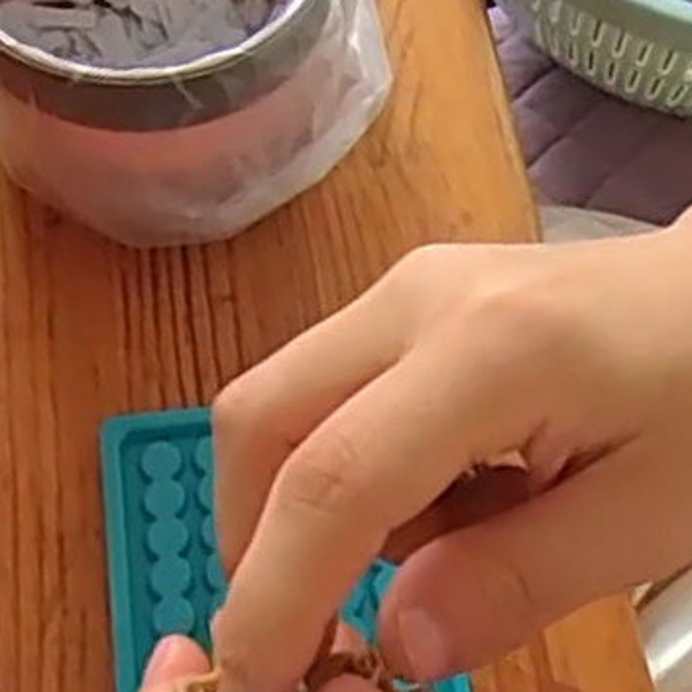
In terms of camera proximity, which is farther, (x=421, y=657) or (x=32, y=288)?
(x=32, y=288)

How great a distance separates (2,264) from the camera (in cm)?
40.3

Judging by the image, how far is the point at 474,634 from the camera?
0.640ft

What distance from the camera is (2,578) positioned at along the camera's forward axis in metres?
0.35

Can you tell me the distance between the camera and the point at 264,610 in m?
0.18

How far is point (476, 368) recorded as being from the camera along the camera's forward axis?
0.19 metres

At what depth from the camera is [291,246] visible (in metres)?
0.41

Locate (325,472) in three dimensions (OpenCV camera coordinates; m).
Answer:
(-0.003, 0.018, 0.178)

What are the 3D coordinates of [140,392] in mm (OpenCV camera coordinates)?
(-63, 14, 386)

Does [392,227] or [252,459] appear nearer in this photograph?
[252,459]

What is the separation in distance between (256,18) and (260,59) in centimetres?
6.1

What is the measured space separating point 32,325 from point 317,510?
9.41 inches

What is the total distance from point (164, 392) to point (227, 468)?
18.6 centimetres

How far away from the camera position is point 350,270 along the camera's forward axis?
0.42 meters

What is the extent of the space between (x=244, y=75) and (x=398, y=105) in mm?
103

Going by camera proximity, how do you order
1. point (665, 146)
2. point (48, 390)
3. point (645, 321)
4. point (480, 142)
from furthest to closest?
point (665, 146)
point (480, 142)
point (48, 390)
point (645, 321)

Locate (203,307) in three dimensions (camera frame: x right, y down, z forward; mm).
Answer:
(-46, -12, 398)

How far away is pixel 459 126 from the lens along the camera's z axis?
43.2 centimetres

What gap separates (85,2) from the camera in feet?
1.34

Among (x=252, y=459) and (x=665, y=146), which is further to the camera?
(x=665, y=146)

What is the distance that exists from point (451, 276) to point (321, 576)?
5.7 cm

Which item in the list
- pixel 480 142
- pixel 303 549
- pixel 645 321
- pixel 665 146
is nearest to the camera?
pixel 303 549

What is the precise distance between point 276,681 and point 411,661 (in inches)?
1.00
